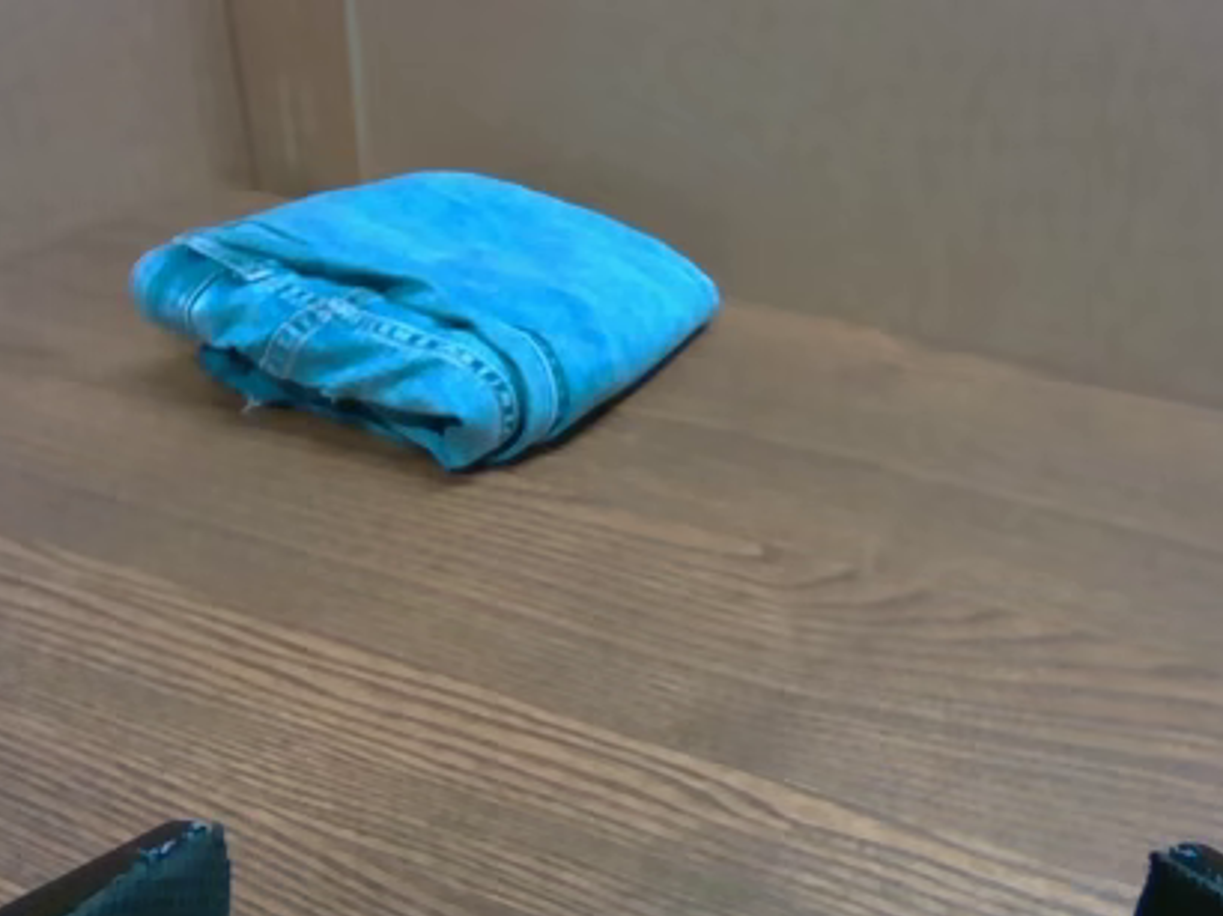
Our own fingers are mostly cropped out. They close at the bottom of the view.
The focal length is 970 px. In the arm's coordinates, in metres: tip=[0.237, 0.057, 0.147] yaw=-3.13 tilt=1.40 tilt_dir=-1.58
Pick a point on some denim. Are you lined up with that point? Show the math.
Denim: at (428, 302)
Where the gripper would land if it went straight down: below the image
Offset right in the image ≈ -0.105 m
Offset up in the image ≈ 0.350 m
Image right, in the arm's axes = (cos(yaw), sin(yaw)) = (cos(-3.13), sin(-3.13)) = (-1.000, -0.012)
Image up, in the arm's axes = (-sin(yaw), cos(yaw)) = (0.012, -1.000)
Move = offset right × image right + offset up × image up = -0.105 × (-1.000, -0.012) + 0.350 × (0.012, -1.000) = (0.109, -0.349) m
Target = tip + move = (0.237, 0.057) + (0.109, -0.349) = (0.346, -0.292) m
Length of the move = √(0.109² + (-0.349)²) = 0.366 m
Lined up (within 0.02 m)? 0.366 ≥ 0.02, so no
